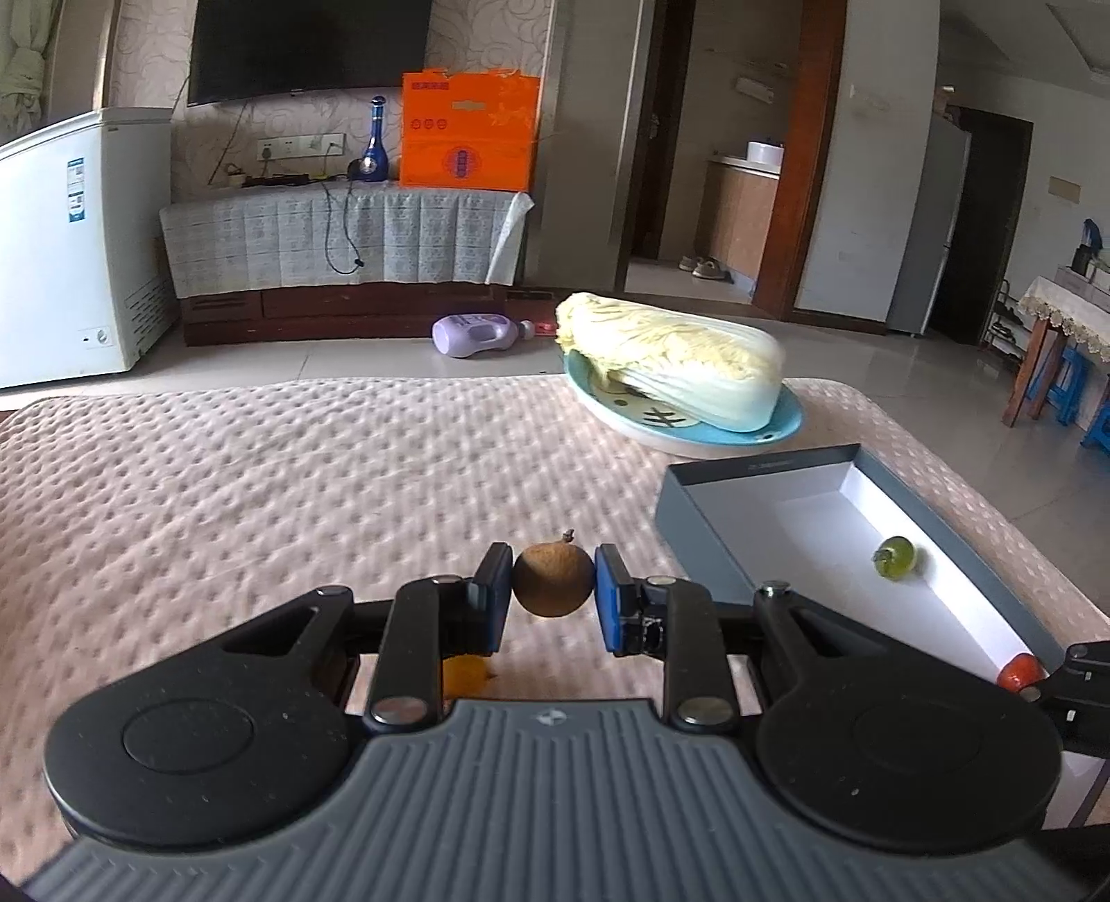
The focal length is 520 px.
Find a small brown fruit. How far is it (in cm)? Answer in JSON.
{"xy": [553, 574], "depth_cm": 13.2}
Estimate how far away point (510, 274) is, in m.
1.60
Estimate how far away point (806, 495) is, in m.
0.34
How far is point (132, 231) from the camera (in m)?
1.15
